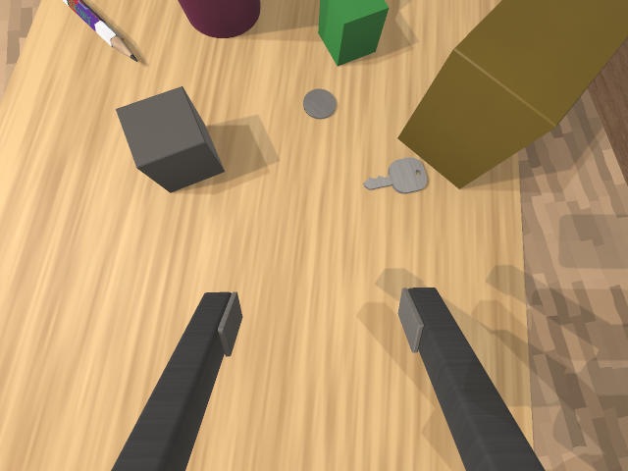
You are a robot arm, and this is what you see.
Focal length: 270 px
Q: Which is at less depth: the cube near (170, 140) or the spot at pixel (343, 115)?
A: the cube near (170, 140)
Q: What's the difference between how far the pencil near (100, 26) is and how far the block near (512, 81) is from the camera?
A: 7.1 cm
Q: What's the as-the-crow-flies distance from the key near (401, 177) to the spot at pixel (343, 115)?
A: 6.2 cm
Q: How far is the cube near (170, 140) to the pencil near (100, 26)?
A: 12.9 cm
Q: What distance separates the coin near (319, 103) from the camera?
A: 19.4 cm
